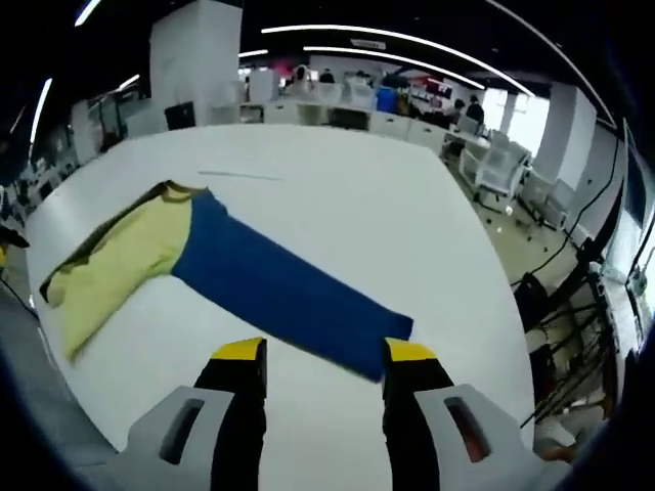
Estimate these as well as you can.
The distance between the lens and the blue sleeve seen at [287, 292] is 9.7 in.
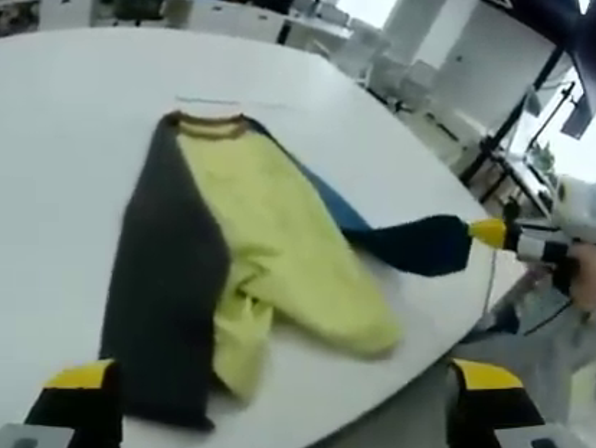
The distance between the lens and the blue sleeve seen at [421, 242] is 14.1 in.
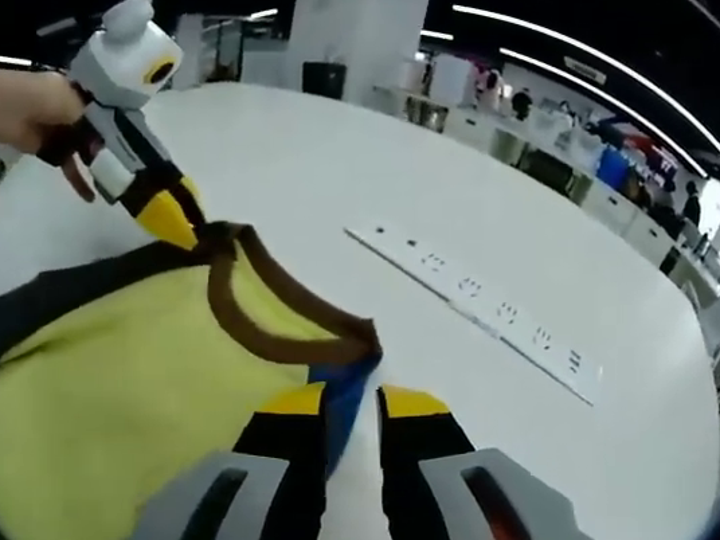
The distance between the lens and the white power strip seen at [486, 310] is 8.9 in.
